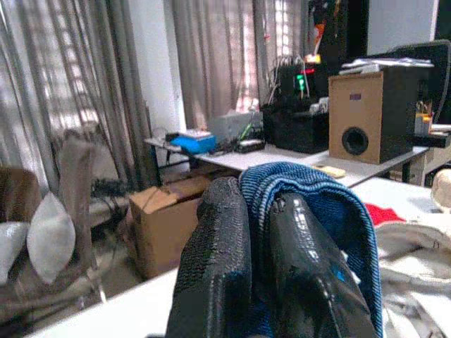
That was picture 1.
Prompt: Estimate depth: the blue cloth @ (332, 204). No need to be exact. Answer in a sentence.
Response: From where the picture was taken, the blue cloth @ (332, 204) is about 96 millimeters away.

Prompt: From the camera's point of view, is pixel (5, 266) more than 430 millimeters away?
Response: yes

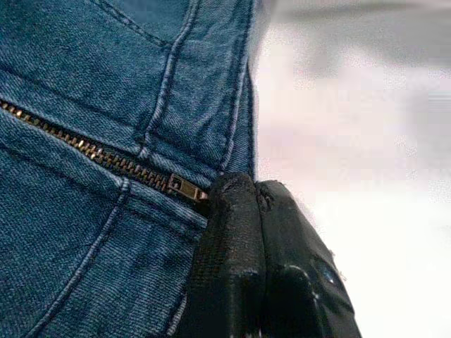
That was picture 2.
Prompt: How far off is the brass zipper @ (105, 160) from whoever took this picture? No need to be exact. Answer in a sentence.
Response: The brass zipper @ (105, 160) sits 97 millimeters from the camera.

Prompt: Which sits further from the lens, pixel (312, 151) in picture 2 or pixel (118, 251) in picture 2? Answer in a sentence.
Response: Of the pair pixel (118, 251) in picture 2 and pixel (312, 151) in picture 2, the one farther out is pixel (312, 151) in picture 2.

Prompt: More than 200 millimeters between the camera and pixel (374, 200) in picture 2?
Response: no

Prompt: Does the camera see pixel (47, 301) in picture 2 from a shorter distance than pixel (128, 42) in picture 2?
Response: yes

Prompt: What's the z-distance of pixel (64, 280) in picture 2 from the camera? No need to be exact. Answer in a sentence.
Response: Relative to the camera, pixel (64, 280) in picture 2 sits at a depth of 81 millimeters.

